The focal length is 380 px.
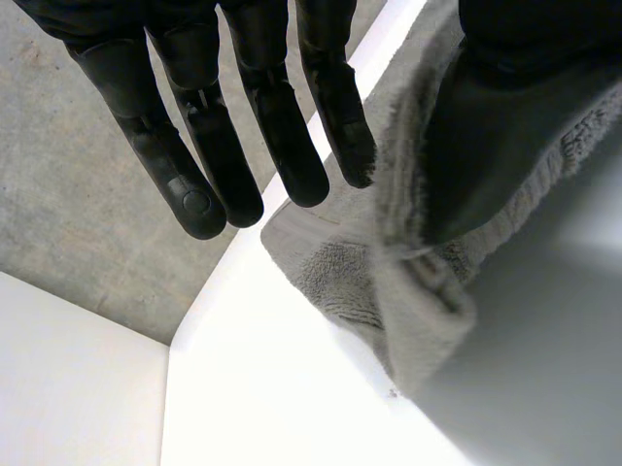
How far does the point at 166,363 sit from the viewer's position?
626 millimetres

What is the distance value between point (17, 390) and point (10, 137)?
1.272ft

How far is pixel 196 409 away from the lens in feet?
1.357

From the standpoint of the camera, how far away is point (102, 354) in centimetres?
55.4

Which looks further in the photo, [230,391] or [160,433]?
[160,433]

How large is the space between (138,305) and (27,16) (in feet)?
1.568

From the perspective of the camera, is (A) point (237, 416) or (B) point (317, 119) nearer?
(A) point (237, 416)

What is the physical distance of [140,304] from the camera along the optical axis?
2.235 ft

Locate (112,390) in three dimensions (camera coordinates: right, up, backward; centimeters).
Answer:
(-26.0, -20.2, -49.3)

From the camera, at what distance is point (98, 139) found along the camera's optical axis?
615 millimetres

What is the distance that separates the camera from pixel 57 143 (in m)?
0.599

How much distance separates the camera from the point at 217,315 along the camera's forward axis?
1.750ft

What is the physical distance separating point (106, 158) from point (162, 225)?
0.462 ft

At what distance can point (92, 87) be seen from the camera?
0.600 metres

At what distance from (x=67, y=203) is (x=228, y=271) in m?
0.290

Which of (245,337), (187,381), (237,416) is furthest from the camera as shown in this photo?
(187,381)

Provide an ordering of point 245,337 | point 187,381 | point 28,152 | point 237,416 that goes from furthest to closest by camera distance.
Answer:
point 28,152, point 187,381, point 245,337, point 237,416

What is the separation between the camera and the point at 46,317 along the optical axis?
1.823 feet

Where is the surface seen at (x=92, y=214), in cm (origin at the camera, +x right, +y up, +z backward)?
(-36.6, 3.7, -63.2)

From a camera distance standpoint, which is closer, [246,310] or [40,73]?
[246,310]

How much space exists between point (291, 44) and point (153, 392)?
61.7 centimetres

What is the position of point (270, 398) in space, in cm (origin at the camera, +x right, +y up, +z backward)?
(-3.3, -12.9, -30.1)

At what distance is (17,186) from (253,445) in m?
0.569
